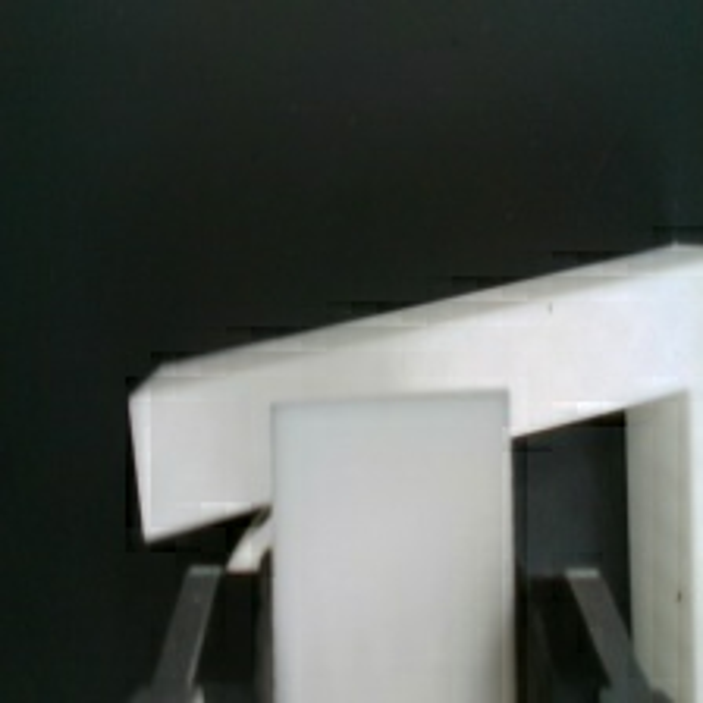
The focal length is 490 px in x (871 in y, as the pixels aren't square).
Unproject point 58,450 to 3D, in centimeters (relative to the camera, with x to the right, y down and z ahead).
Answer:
(-9.1, 1.8, 15.2)

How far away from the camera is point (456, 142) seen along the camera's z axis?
0.523 feet

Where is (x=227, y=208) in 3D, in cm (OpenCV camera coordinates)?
(-4.0, -2.4, 15.3)

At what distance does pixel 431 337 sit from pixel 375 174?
0.041 m

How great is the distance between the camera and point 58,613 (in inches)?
6.14

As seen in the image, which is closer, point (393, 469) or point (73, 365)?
point (393, 469)

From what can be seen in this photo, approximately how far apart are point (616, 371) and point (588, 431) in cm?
3.6

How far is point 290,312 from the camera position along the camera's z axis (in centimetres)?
15.7

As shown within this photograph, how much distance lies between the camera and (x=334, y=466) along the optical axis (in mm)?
83

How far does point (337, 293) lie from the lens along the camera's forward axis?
15.8cm

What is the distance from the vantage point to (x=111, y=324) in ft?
0.497

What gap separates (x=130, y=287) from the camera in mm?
151

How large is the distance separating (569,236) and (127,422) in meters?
0.146

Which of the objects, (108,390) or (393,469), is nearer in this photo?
(393,469)

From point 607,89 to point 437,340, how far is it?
83mm

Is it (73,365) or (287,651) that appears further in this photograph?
(73,365)

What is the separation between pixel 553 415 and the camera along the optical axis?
0.137 meters
